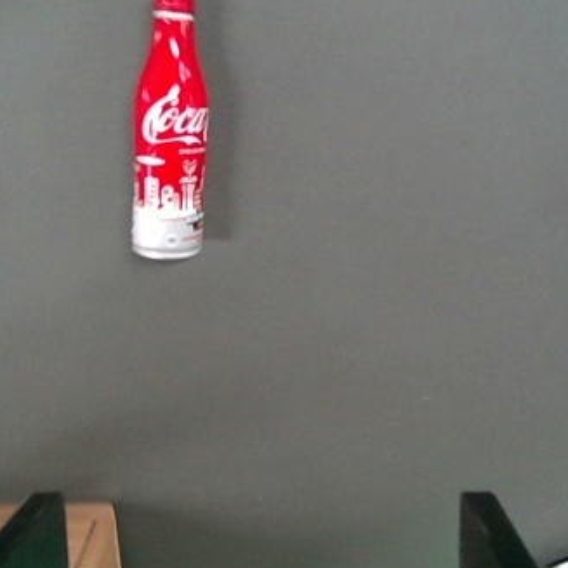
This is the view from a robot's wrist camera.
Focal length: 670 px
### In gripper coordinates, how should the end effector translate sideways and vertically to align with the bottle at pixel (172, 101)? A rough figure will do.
Aligning the claw with the bottle at pixel (172, 101) in the gripper frame takes 7cm to the left and 13cm up.

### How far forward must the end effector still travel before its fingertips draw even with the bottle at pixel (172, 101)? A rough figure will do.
Along where the gripper points, the separation between its tips and the bottle at pixel (172, 101) is 31cm.

